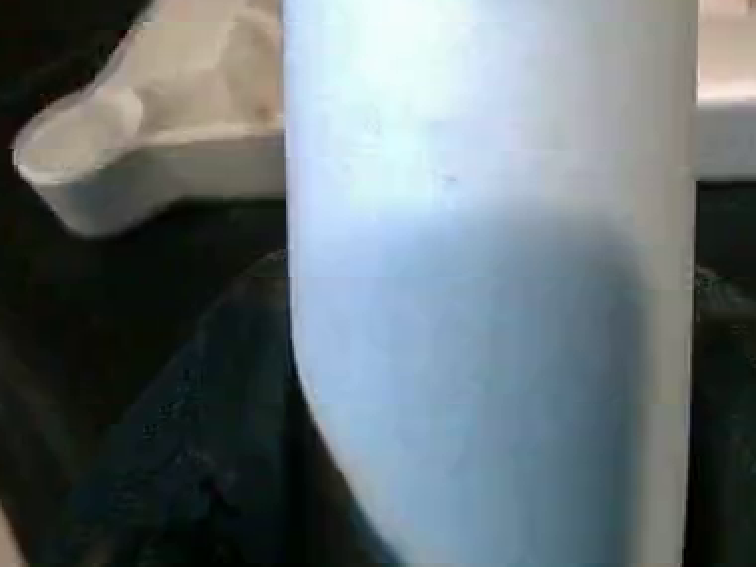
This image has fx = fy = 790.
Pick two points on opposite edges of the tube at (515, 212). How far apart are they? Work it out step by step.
Actual size ~ 3.9 cm
Edge pixels: (291, 212), (693, 212)
Size in the image = 693 - 291 = 402 px
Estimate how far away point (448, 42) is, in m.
0.07
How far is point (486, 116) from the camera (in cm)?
6.8
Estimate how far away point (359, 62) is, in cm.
7.1
